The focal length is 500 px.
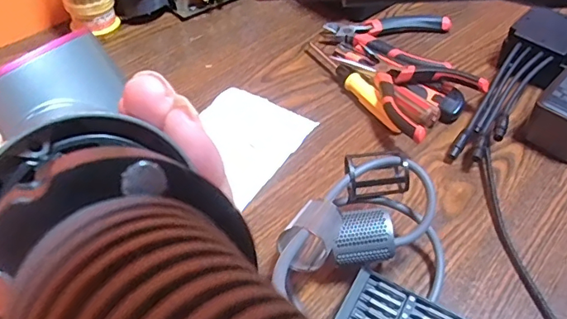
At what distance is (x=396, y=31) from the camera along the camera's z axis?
0.57m

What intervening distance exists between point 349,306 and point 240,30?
376 millimetres

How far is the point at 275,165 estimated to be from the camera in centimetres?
44.5

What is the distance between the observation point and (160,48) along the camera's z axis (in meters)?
0.57

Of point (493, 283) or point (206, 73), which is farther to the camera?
point (206, 73)

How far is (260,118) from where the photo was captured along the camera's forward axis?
48.3 cm

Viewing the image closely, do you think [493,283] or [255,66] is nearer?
[493,283]

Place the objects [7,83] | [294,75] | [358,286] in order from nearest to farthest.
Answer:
[7,83] < [358,286] < [294,75]

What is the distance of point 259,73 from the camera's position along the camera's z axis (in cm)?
53.4

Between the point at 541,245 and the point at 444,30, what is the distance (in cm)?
29.3

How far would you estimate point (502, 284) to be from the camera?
36.2cm

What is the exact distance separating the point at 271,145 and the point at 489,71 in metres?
0.26

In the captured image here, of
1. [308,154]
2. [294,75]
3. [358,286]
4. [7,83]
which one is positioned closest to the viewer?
[7,83]

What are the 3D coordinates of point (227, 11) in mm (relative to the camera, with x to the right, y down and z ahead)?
(-69, -187, 625)

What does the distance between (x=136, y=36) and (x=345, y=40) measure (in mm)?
240

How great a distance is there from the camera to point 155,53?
565 mm

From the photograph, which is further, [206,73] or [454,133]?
[206,73]

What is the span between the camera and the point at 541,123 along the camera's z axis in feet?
1.40

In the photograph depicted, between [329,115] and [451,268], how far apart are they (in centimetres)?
19.1

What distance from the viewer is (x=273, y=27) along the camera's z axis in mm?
597

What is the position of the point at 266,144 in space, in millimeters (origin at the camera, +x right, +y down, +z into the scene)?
(-15, -15, 462)

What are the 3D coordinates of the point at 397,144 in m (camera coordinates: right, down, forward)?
(0.108, -0.015, 0.459)

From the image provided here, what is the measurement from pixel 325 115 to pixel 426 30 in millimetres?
189
